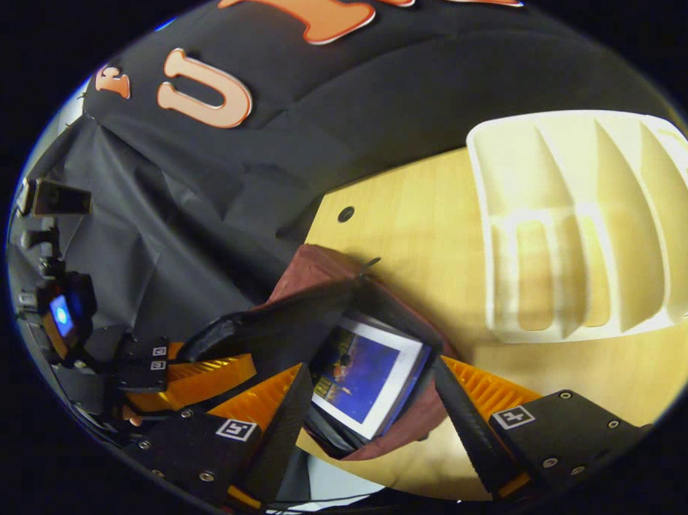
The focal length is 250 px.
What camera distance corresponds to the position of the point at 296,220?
2.285ft

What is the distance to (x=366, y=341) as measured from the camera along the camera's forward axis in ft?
1.094

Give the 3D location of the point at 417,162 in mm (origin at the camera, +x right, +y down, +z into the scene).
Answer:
(163, -247, 494)

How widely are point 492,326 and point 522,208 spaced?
225mm

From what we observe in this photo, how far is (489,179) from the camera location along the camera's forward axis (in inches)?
9.06

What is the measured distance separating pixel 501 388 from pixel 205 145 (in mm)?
784

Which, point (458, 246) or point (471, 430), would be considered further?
point (458, 246)

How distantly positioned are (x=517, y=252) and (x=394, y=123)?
1.075 ft

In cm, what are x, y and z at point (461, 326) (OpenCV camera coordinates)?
(16.3, 10.9, 29.5)

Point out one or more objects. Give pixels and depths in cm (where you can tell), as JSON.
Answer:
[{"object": "bookshelf", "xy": [585, 219]}, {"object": "schoolbag", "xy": [322, 271], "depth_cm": 40.9}, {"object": "cloth wall", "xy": [216, 197], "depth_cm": 64.8}, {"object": "table", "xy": [419, 212], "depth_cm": 43.8}]

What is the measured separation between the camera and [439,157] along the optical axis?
46.0 centimetres

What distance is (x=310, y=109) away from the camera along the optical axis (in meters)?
0.375

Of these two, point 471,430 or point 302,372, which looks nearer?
point 471,430

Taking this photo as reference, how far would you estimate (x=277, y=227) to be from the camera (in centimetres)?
68.9

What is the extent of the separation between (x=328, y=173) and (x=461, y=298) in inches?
18.20

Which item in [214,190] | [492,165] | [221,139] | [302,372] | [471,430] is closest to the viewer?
[471,430]

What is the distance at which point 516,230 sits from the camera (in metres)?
0.285

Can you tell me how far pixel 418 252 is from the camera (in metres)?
0.400
